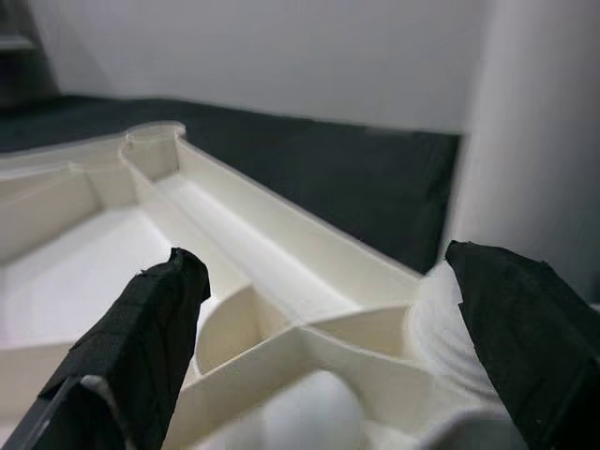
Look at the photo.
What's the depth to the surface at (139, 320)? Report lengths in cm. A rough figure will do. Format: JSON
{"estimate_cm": 7}
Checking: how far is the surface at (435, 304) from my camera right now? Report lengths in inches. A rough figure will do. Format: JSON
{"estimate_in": 4}
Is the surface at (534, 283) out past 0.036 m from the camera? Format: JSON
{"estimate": true}
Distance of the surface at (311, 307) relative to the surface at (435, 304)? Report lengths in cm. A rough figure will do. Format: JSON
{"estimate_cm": 10}
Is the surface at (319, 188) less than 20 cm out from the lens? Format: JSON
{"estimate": false}
